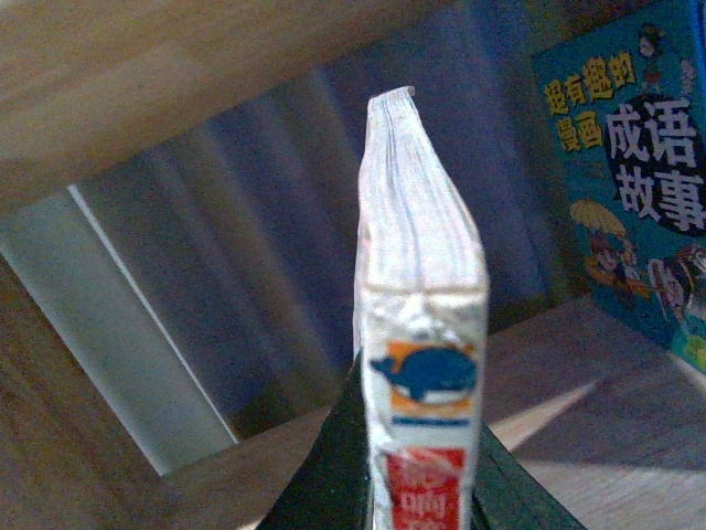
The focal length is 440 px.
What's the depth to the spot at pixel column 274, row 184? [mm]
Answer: 512 mm.
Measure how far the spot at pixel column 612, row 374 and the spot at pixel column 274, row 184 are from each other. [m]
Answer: 0.388 m.
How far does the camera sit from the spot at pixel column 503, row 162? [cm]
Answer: 49.2 cm.
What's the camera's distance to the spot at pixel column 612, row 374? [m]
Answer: 0.358 m.
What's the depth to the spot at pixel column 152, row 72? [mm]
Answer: 214 mm.
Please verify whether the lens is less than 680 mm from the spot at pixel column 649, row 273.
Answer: Yes.
